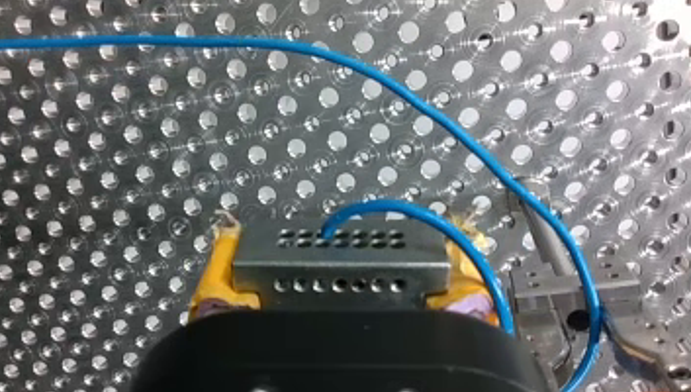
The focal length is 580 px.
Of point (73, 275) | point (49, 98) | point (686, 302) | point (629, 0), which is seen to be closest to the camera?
point (629, 0)

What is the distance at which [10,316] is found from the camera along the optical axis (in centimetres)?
33.1

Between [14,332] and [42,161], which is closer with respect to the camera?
[42,161]

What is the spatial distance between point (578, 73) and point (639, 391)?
5.99 inches

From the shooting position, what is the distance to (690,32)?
0.24 m

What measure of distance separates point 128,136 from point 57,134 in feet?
0.13

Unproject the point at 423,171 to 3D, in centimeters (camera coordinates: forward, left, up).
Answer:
(26.9, -3.6, 1.1)

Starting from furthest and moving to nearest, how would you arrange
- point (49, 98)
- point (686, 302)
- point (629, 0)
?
point (49, 98), point (686, 302), point (629, 0)

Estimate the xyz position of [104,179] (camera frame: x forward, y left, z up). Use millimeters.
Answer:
(298, 122, 8)

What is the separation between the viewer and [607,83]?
0.25m

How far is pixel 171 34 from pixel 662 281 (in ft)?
0.82

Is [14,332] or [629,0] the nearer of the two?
[629,0]

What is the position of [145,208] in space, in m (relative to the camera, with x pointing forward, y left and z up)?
(0.299, 0.102, -0.007)

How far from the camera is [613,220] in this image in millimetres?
260

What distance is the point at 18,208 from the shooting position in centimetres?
31.1

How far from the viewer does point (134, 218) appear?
0.988ft

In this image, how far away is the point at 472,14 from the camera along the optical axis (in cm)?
24.8

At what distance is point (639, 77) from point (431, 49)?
8.5 centimetres

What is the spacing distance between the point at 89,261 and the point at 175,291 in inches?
1.96

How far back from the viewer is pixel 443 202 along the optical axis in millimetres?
271

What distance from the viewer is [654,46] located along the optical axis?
24.0cm

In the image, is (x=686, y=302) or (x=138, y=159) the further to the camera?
(x=138, y=159)

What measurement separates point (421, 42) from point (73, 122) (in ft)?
0.57
